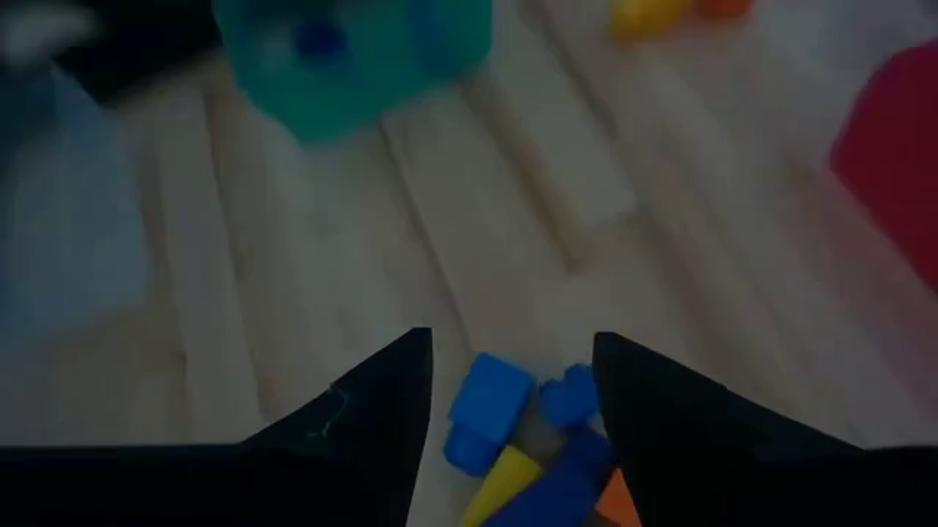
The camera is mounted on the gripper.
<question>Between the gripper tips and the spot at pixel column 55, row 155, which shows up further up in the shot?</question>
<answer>The spot at pixel column 55, row 155.</answer>
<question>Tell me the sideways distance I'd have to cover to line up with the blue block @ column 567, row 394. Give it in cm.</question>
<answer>Right by 3.6 cm.</answer>
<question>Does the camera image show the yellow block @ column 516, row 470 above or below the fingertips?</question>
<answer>Below.</answer>
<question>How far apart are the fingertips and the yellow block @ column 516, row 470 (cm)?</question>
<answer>15.6 cm.</answer>
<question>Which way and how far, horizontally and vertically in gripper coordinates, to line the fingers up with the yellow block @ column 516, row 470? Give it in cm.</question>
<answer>Right by 1.1 cm and down by 12.5 cm.</answer>
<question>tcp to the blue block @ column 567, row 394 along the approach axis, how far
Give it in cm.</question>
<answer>10.1 cm.</answer>
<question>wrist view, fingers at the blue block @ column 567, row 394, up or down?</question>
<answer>Down.</answer>
